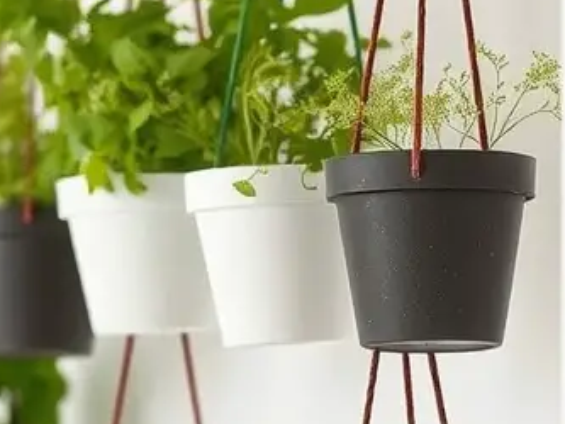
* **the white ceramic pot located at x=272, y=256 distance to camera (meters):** 2.22
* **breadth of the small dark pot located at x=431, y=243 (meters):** 0.12
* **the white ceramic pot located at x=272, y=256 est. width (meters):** 0.13
